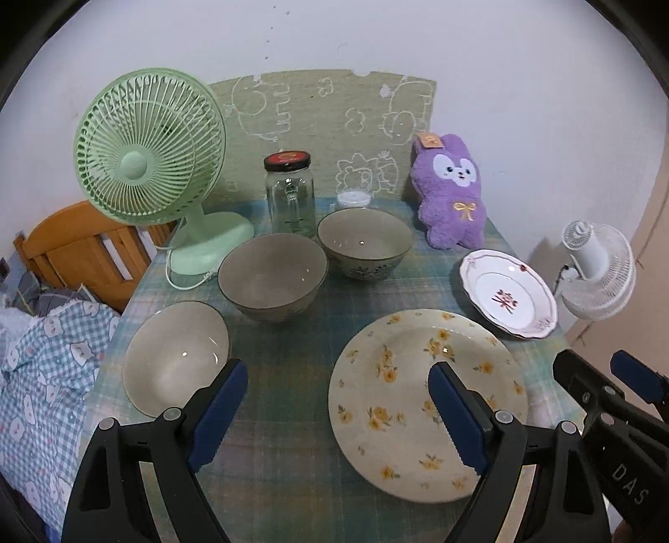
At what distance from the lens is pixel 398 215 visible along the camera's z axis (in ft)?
1.59

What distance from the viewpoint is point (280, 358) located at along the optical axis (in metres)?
0.28

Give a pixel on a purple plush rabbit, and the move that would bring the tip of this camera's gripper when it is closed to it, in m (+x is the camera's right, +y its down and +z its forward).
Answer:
(452,192), offset (0.193, -0.200, 0.247)

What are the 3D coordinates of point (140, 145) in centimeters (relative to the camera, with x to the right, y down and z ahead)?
(-20.9, -15.5, 17.9)

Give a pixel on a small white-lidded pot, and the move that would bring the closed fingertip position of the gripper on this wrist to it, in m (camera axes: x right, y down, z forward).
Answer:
(353, 199), offset (0.027, -0.180, 0.258)

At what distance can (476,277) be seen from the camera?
0.35m

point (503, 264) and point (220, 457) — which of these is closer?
point (220, 457)

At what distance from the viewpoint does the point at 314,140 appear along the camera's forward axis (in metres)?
0.42

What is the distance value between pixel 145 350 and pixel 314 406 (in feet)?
0.61

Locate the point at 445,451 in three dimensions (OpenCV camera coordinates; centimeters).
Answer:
(10.4, 15.4, 19.6)

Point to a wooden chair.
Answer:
(80, 247)

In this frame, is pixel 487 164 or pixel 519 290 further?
pixel 487 164

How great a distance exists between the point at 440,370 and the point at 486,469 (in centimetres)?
5.3

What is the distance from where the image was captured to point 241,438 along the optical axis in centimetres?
21.2

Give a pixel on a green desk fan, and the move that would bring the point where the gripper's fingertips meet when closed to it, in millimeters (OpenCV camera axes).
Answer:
[149,146], offset (-200, -189, 55)

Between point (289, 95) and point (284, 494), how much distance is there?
56.1 centimetres

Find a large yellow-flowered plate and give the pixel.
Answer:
(422,397)

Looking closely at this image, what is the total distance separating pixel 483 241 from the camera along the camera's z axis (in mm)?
420

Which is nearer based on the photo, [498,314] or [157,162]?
[157,162]

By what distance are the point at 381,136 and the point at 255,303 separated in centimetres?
37.7

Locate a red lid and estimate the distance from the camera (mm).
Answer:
(288, 161), 330 mm

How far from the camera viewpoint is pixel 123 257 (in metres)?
0.54

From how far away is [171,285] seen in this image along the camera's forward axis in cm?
35.3
